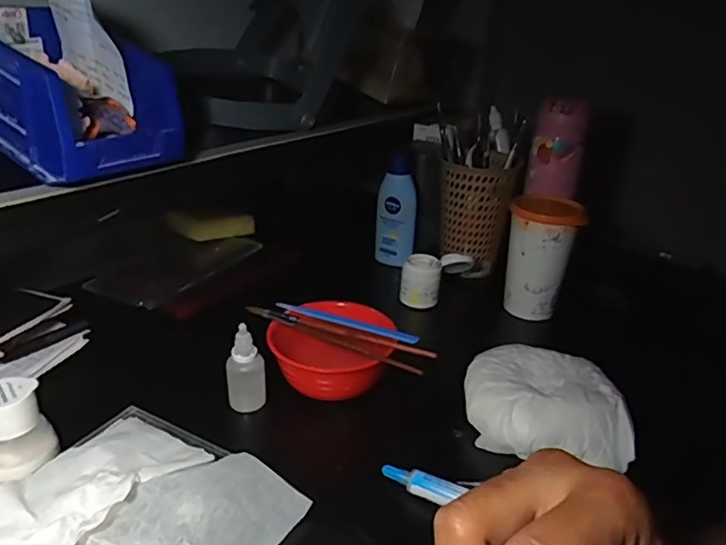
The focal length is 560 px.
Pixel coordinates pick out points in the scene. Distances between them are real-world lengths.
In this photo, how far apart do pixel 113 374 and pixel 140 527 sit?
0.910 feet

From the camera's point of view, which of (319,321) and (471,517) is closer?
(471,517)

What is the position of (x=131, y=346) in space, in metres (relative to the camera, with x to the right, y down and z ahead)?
(-0.243, 0.077, 0.588)

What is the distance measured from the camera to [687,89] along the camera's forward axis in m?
0.605

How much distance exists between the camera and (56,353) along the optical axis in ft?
1.646

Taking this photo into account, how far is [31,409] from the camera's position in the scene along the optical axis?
38.1 cm

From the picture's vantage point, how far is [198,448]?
403 millimetres

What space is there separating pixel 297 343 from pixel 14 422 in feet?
0.687

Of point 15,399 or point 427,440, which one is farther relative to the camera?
point 427,440

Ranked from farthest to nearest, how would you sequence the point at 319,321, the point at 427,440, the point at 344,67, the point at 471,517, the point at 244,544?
the point at 344,67, the point at 319,321, the point at 427,440, the point at 244,544, the point at 471,517

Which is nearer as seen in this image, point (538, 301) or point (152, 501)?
point (152, 501)

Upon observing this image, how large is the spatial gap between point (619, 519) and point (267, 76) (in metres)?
0.642

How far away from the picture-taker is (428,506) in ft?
1.247

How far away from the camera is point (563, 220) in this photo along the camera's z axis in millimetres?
551

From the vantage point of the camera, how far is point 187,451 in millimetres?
400

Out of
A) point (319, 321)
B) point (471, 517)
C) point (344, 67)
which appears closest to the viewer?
point (471, 517)

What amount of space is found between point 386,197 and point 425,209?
64mm

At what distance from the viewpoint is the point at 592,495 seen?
0.619ft

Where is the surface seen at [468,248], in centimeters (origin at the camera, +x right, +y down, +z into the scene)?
(12.9, -3.0, 68.2)

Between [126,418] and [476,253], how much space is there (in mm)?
432

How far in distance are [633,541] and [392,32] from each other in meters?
0.679

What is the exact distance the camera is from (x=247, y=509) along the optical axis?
0.359 m

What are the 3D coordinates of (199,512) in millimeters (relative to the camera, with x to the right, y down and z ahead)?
(-103, 152, 353)
